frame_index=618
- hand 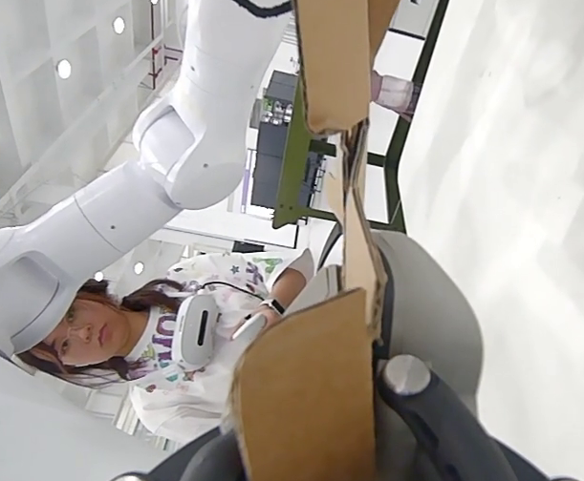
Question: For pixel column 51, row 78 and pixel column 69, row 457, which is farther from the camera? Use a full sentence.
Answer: Out of pixel column 51, row 78 and pixel column 69, row 457, the one further from the camera is pixel column 51, row 78.

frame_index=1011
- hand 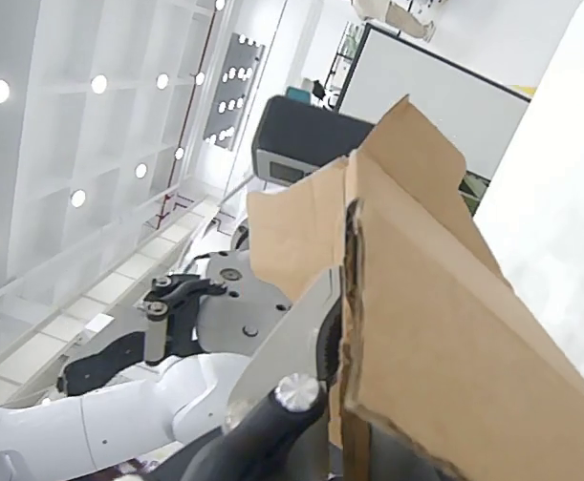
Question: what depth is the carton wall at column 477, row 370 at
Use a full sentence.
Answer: The carton wall at column 477, row 370 is at a depth of 0.07 meters.

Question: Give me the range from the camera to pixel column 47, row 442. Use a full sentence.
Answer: Pixel column 47, row 442 lies at roughly 0.52 meters from the camera.

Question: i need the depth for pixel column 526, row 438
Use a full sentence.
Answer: The distance between the lens and pixel column 526, row 438 is 0.06 meters.

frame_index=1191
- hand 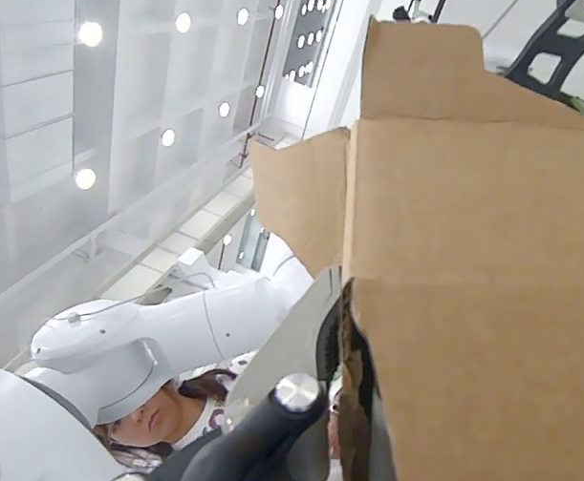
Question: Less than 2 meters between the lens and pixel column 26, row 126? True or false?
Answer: False

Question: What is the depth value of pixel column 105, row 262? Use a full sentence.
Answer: The range from the camera to pixel column 105, row 262 is 5.91 meters.

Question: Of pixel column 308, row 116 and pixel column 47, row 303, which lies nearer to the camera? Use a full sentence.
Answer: Of pixel column 308, row 116 and pixel column 47, row 303, the one in front from the camera's view is pixel column 47, row 303.

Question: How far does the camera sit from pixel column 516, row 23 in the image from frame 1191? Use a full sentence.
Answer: Seen from the camera, pixel column 516, row 23 in the image from frame 1191 lies at a depth of 1.31 meters.

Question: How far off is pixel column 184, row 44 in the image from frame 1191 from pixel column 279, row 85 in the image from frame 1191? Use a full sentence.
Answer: Measured point to point, pixel column 279, row 85 in the image from frame 1191 and pixel column 184, row 44 in the image from frame 1191 are 1.56 meters apart.

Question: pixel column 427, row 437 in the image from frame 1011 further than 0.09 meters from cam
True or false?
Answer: False

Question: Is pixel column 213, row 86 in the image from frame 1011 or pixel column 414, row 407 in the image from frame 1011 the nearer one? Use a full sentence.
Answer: From the camera's viewpoint, the closer of pixel column 213, row 86 in the image from frame 1011 and pixel column 414, row 407 in the image from frame 1011 is pixel column 414, row 407 in the image from frame 1011.

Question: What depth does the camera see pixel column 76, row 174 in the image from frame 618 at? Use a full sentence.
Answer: Measured from the camera, pixel column 76, row 174 in the image from frame 618 is 6.24 meters away.

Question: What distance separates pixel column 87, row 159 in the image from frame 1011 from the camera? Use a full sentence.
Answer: Pixel column 87, row 159 in the image from frame 1011 sits 5.86 meters from the camera.

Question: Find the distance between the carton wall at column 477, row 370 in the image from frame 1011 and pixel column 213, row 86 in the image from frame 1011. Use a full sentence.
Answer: The estimated distance from pixel column 213, row 86 in the image from frame 1011 to the carton wall at column 477, row 370 in the image from frame 1011 is 7.09 meters.

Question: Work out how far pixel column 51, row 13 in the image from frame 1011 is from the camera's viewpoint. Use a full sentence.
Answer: The distance between the lens and pixel column 51, row 13 in the image from frame 1011 is 4.73 meters.

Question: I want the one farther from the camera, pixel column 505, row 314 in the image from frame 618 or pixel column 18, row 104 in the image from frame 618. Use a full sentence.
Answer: Depth comparison of pixel column 505, row 314 in the image from frame 618 and pixel column 18, row 104 in the image from frame 618: the farther is pixel column 18, row 104 in the image from frame 618.

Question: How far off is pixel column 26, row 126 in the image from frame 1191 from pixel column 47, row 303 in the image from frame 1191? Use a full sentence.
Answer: Measured in 3D, the distance from pixel column 47, row 303 in the image from frame 1191 to pixel column 26, row 126 in the image from frame 1191 is 1.87 meters.

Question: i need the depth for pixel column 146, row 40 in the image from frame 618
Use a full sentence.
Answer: The estimated depth of pixel column 146, row 40 in the image from frame 618 from the camera is 6.79 meters.

